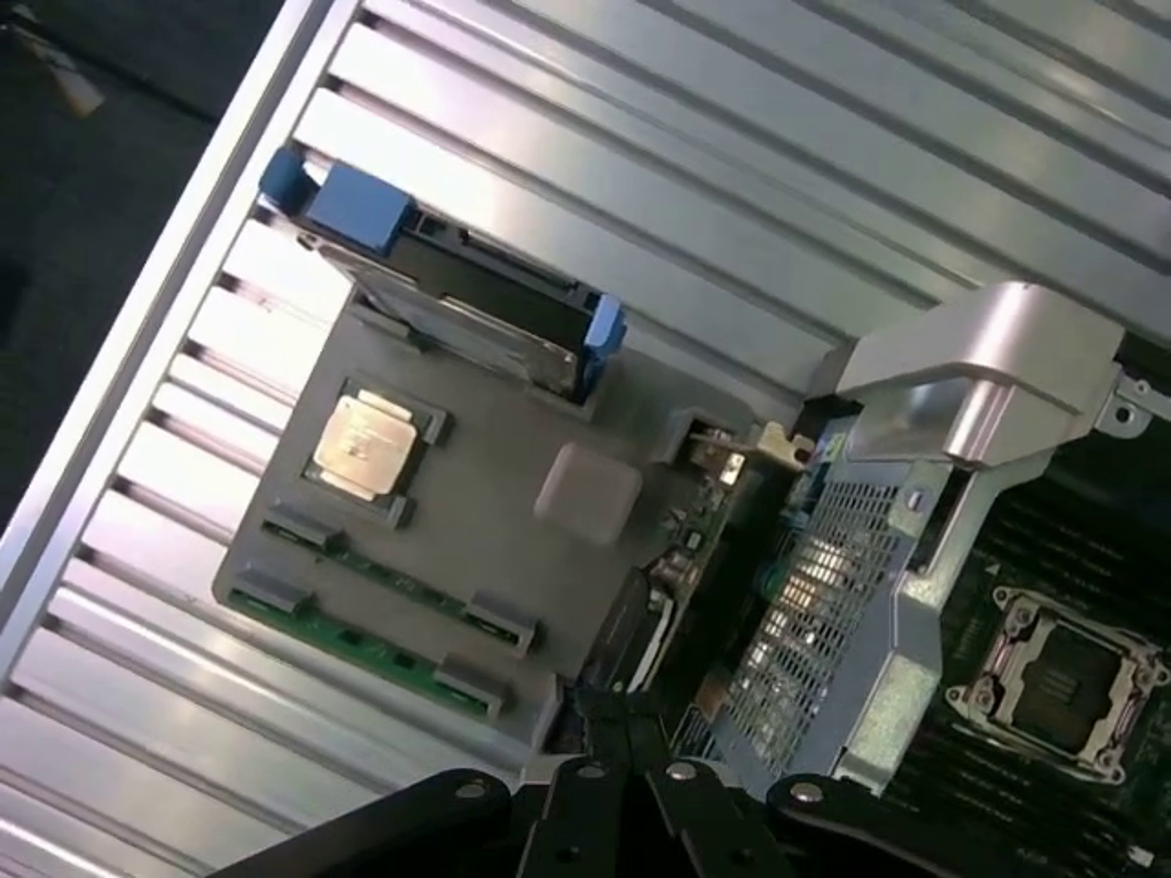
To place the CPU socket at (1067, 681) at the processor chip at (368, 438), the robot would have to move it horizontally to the left in the image.
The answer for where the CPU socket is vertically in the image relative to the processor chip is down.
